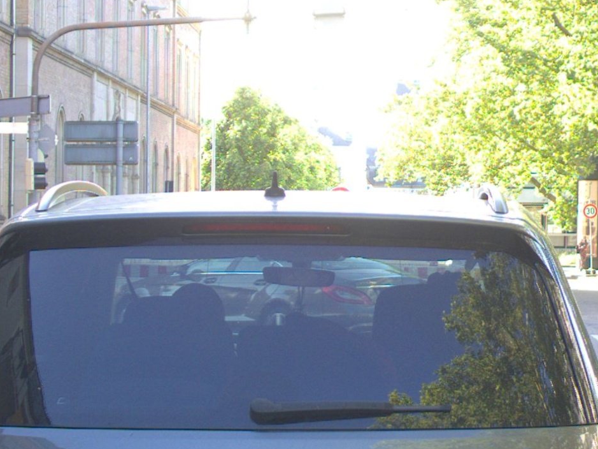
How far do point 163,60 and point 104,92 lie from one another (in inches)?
531

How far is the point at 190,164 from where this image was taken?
78.9m

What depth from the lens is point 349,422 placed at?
4524 mm

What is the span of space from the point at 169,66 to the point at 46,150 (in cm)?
2281

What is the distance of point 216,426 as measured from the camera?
14.6 ft

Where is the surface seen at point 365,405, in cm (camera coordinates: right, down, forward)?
(14, 38, 455)

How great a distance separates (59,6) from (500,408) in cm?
4858

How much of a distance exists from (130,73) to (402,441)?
191ft

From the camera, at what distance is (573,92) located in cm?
7822

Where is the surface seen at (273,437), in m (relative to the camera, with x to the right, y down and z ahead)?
(-0.05, 0.43, 4.42)

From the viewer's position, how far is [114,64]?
2336 inches

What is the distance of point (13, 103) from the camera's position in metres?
48.3

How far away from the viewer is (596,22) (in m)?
64.4

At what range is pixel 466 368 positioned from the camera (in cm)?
449

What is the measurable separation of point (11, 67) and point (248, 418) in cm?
4368

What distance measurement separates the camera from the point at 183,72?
76.3m

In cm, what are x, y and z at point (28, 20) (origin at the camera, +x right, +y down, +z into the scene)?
(-606, -454, 4927)
